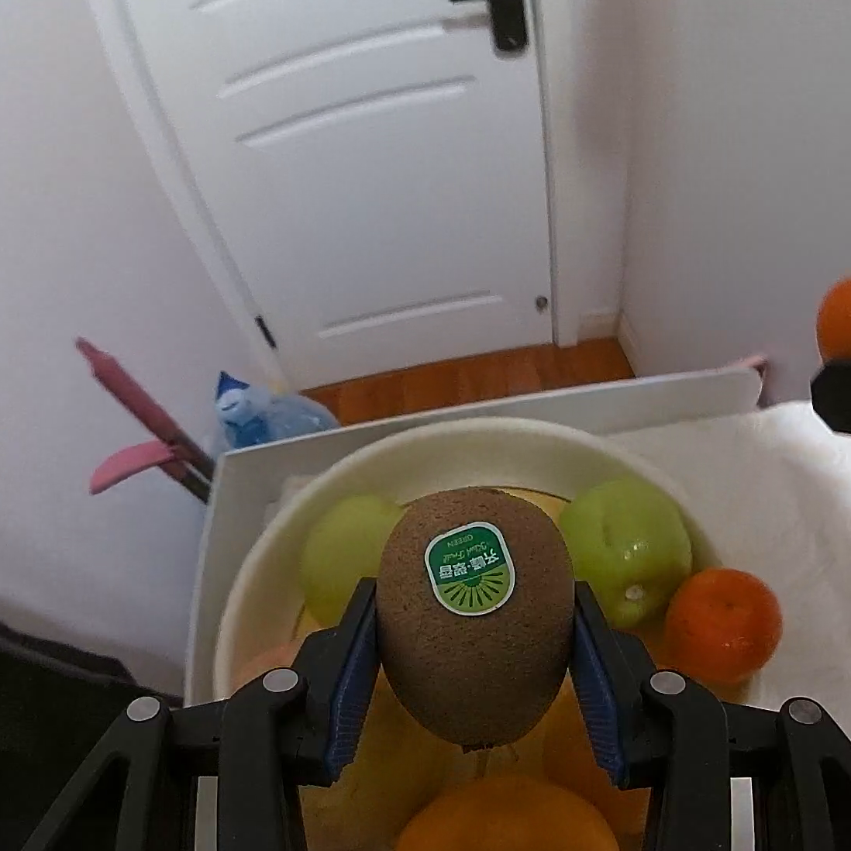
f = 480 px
Question: Jaw opening for the brown kiwi? Reply in plain English.
Answer: For the brown kiwi, the width is 1.6 inches.

Question: Find the distance between the brown kiwi and the camera. Reply in plain English.
Answer: Along the camera's viewing axis, the brown kiwi is 3.2 inches out.

Question: Measure the brown kiwi at pixel (477,679) to the small orange fruit at pixel (721,623), straight line. Reply in plain English.
Answer: The direct distance between the brown kiwi at pixel (477,679) and the small orange fruit at pixel (721,623) works out to 3.2 inches.

